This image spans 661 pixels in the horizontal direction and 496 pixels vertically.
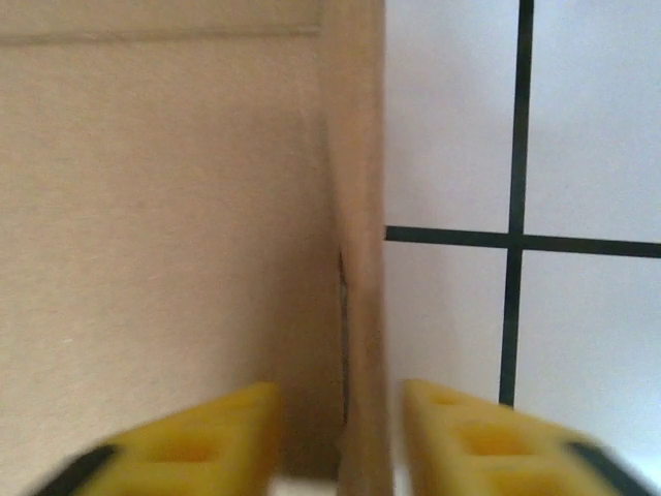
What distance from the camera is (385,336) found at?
0.345 ft

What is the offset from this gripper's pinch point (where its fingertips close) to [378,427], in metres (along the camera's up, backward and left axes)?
(-0.008, -0.005, -0.010)

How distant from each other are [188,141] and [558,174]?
0.320 feet

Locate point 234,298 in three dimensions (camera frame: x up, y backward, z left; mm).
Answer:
(-12, -105, 24)

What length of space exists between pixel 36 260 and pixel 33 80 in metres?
0.049

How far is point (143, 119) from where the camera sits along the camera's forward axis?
0.358 ft

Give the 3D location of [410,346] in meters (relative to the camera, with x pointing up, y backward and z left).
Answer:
(-0.024, -0.105, -0.021)

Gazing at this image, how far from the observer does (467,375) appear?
0.105 m

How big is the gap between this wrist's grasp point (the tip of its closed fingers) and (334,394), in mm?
11

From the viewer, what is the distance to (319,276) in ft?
0.340

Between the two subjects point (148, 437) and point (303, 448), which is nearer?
point (148, 437)

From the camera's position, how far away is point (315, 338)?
10.3cm

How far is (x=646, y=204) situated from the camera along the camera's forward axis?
0.104 m

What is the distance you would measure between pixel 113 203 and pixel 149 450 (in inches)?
2.70

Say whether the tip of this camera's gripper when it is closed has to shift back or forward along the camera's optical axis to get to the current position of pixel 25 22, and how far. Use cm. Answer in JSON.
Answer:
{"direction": "forward", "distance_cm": 1.8}

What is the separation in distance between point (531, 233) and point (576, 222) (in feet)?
0.040

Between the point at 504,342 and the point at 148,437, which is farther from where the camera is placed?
the point at 504,342

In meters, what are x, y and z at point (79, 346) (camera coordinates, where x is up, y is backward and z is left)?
(-0.025, -0.107, 0.066)

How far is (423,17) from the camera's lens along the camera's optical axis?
10.7 centimetres

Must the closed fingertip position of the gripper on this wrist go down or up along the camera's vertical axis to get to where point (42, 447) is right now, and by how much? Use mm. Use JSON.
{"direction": "down", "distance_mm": 18}

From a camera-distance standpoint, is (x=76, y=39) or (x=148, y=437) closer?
(x=148, y=437)

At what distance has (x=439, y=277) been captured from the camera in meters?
0.105

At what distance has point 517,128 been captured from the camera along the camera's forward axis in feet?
0.347

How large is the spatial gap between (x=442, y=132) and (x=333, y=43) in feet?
0.120

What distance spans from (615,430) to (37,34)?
185 mm
